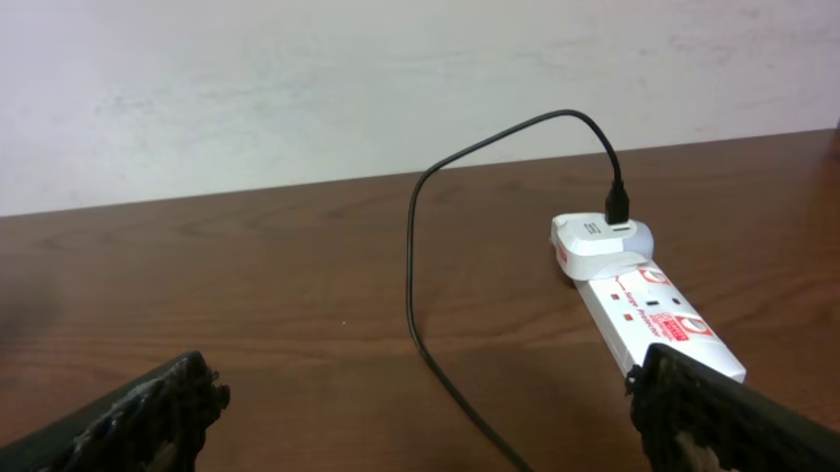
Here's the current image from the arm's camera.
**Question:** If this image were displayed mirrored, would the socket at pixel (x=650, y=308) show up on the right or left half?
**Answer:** left

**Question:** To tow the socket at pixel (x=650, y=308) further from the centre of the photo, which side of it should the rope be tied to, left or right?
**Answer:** right

